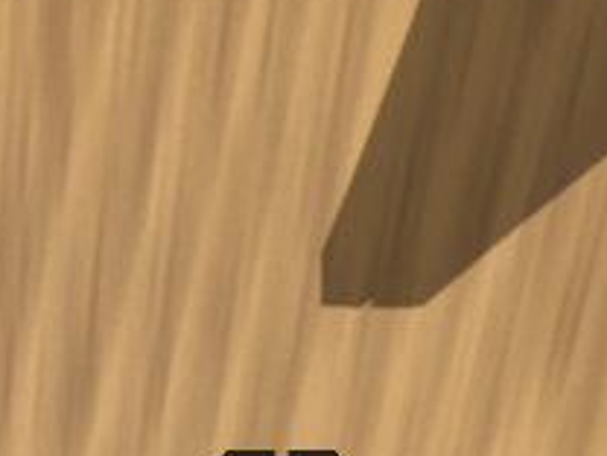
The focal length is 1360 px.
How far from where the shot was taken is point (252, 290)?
0.428 feet

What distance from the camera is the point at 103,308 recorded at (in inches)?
5.17

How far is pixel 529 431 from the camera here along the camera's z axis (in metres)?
0.138

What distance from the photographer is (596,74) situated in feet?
0.396
